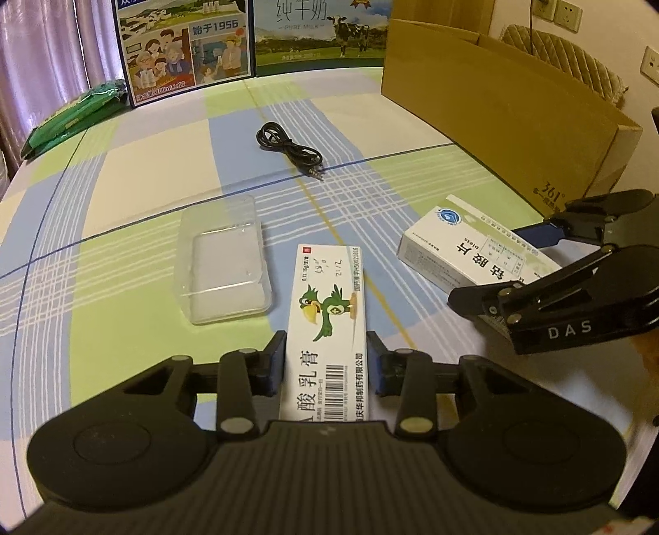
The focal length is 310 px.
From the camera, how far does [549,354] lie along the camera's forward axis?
0.164 m

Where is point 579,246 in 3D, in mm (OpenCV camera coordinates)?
(259, -17, 235)

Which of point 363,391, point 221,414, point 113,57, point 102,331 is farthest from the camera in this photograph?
point 113,57

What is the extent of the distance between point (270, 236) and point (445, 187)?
0.576ft

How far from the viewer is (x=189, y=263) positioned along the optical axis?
0.206 metres

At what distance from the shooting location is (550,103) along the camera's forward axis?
0.643ft

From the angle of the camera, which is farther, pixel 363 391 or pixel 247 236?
pixel 247 236

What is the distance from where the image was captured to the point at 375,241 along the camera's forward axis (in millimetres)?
226

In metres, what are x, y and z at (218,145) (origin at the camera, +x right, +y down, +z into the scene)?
(-0.121, -0.131, 0.308)

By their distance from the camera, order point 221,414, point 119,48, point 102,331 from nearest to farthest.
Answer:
point 221,414
point 102,331
point 119,48

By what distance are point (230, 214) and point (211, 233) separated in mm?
25

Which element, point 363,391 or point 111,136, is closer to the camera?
point 363,391

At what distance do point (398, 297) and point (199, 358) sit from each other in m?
0.129

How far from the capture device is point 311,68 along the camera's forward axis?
0.489m

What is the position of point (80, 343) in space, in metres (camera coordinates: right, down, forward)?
(-0.171, 0.056, 0.156)

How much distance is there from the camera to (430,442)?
0.056 metres

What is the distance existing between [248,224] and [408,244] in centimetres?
12.2

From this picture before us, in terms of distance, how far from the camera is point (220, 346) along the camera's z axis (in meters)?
0.168

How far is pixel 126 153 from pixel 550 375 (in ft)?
1.555

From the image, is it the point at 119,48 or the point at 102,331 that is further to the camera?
the point at 119,48

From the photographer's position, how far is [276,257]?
213 millimetres

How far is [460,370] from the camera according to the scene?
8.9 cm

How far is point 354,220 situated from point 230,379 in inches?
7.13
